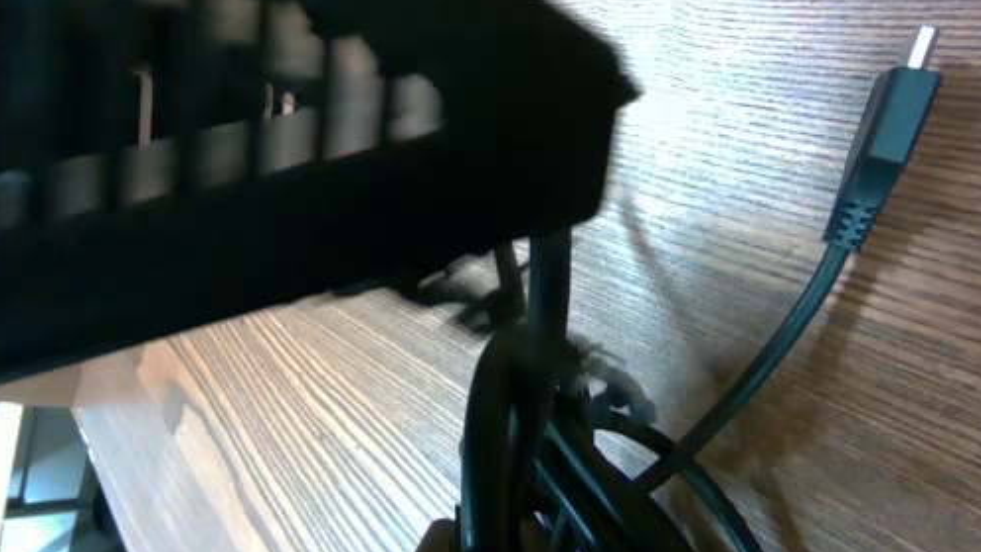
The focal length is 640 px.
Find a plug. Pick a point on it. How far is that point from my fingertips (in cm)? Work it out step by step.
Where the fingertips would meet: at (488, 550), depth ≈ 9.5 cm
Plug: at (902, 95), depth ≈ 14.8 cm
Forward = object depth - fingertip depth = 14.8 - 9.5 = 5.3 cm
Right of the fingertips ≈ 9.6 cm
Down from the fingertips ≈ -8.6 cm
Total distance = sqrt(forward^2 + right^2 + down^2) = sqrt(5.3^2 + 9.6^2 + (-8.6)^2) = 13.9 cm
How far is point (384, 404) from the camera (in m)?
0.306
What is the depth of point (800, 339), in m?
0.173
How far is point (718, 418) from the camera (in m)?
0.182
